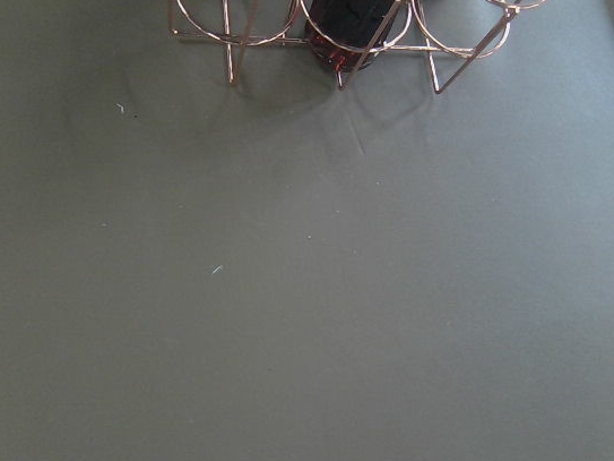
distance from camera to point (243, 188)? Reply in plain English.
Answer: Looks like 15.5 inches.
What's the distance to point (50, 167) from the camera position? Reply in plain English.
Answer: That's 14.2 inches.
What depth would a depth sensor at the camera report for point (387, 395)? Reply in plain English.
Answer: The depth is 14.9 inches.
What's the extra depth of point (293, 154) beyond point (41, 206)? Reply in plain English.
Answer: Roughly 2.3 inches farther from the camera.
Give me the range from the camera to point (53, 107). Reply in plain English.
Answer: Close to 14.7 inches.
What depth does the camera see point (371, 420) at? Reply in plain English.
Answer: That's 14.6 inches.
